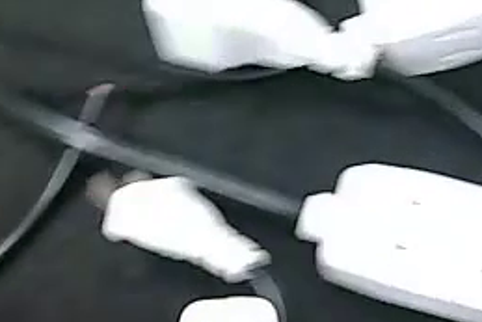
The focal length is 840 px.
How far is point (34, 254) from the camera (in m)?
0.235
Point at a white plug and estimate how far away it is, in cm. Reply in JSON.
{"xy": [410, 237], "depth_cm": 19.8}
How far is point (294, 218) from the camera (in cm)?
22.1
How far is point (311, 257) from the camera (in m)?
0.223
